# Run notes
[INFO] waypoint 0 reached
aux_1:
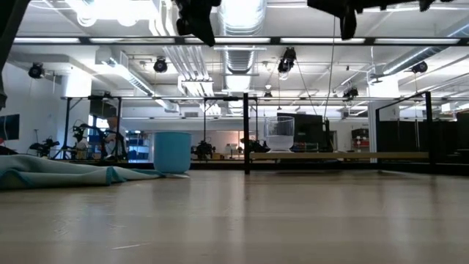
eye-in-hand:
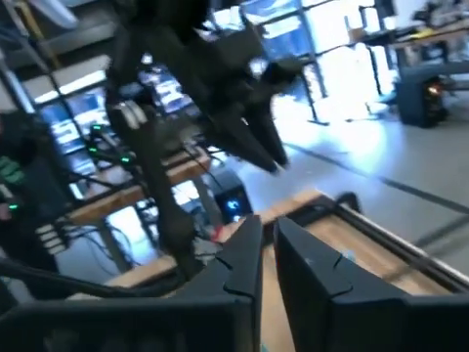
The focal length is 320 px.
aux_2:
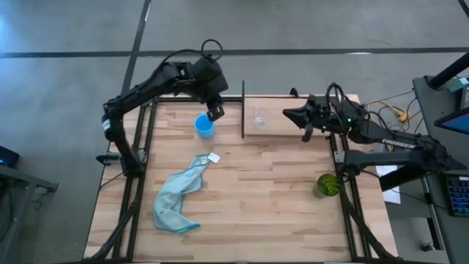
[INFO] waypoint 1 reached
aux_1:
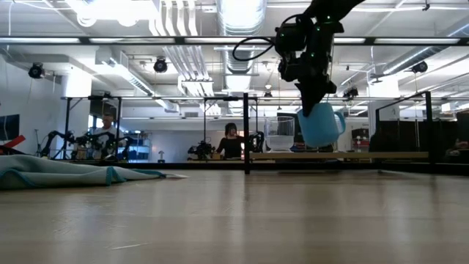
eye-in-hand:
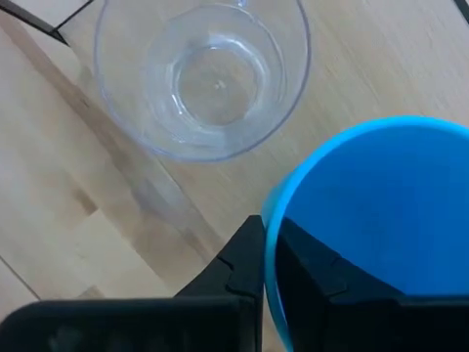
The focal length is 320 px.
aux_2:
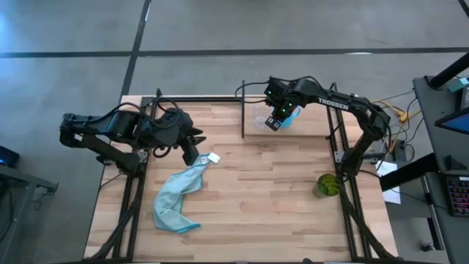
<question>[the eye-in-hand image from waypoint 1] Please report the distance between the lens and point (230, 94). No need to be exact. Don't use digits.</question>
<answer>Nineteen centimetres.</answer>
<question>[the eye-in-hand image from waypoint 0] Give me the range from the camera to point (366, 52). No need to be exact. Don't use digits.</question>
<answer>Four hundred twenty-two centimetres.</answer>
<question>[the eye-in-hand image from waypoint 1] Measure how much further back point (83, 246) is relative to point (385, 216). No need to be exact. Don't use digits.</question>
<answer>Eleven centimetres.</answer>
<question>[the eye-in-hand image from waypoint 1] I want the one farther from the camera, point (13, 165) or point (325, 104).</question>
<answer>Point (13, 165).</answer>
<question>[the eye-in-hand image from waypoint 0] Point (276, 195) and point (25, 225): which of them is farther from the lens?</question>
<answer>Point (276, 195).</answer>
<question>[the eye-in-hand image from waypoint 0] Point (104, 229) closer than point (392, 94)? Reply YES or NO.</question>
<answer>YES.</answer>
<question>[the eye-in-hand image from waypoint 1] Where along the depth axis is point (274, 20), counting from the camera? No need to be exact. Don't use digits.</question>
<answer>Nineteen centimetres.</answer>
